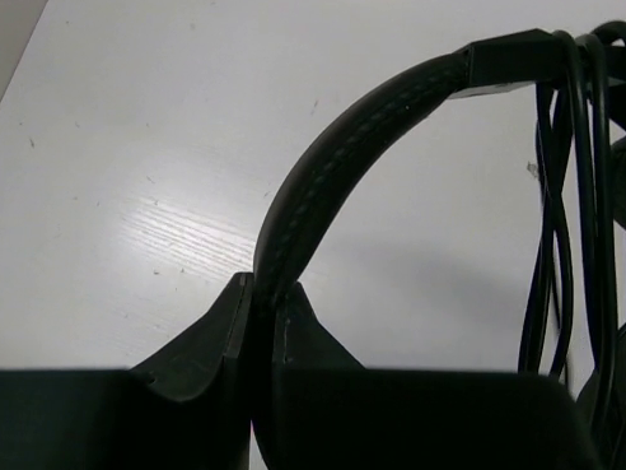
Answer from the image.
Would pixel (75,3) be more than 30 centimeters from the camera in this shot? yep
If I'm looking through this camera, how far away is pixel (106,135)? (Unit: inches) 19.3
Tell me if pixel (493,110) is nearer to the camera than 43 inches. yep
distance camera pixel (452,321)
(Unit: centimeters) 49.3
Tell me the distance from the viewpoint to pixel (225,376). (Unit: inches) 3.0
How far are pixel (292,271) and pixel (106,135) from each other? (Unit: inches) 17.2
